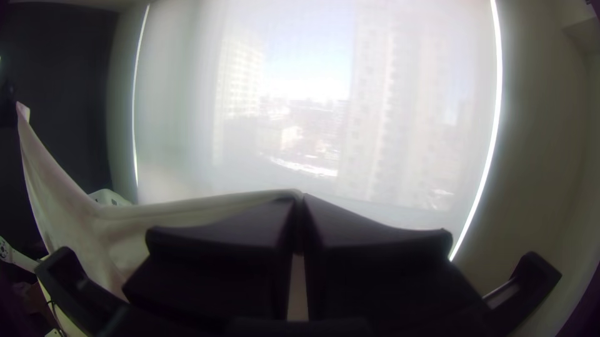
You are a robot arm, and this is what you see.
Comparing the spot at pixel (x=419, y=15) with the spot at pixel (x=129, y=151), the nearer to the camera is the spot at pixel (x=419, y=15).
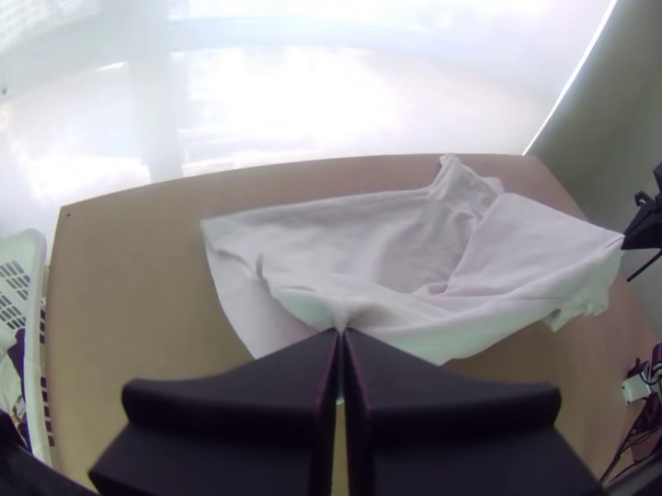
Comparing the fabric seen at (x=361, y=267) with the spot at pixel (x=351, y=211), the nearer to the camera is the fabric seen at (x=361, y=267).
